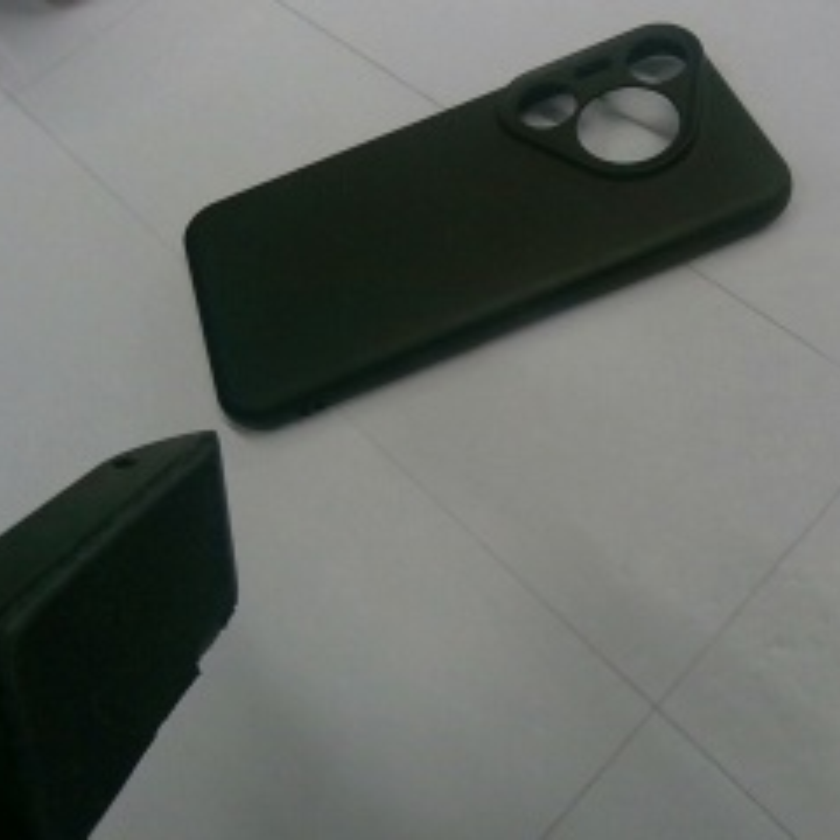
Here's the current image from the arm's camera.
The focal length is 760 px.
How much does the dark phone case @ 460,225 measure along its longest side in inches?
6.4 in
